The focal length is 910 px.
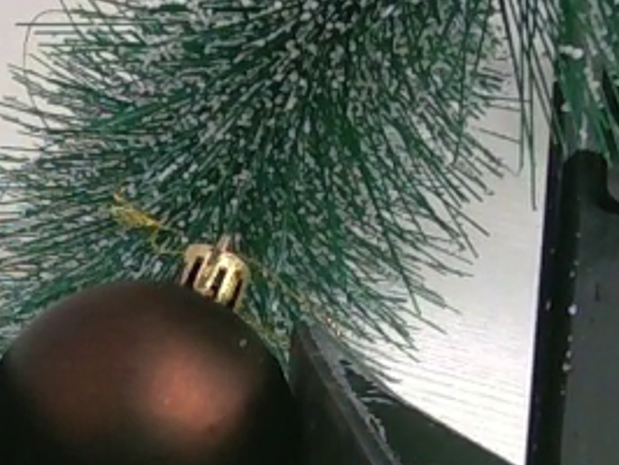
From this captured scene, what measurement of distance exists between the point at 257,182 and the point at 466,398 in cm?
33.1

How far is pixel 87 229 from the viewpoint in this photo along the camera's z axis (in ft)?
0.633

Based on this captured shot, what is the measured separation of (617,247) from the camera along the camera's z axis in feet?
1.738

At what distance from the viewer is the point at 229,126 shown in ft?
0.547

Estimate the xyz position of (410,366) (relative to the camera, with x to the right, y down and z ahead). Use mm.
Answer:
(50, 69, 484)

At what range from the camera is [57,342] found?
0.123 m

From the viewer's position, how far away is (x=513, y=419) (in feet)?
1.583

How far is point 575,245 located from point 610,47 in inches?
15.23

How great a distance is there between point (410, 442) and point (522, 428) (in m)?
0.405

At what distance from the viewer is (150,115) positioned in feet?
0.565

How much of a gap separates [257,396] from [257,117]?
0.187ft

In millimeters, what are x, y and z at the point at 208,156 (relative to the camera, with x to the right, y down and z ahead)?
(-19, -14, 172)

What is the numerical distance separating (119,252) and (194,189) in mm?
27

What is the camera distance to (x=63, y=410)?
11.8 cm

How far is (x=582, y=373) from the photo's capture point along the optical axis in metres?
0.498

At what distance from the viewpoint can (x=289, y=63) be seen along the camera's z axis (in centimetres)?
15.7

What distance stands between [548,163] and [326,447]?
46.2 cm

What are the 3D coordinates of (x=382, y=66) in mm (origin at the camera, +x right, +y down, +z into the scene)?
(12, -29, 161)
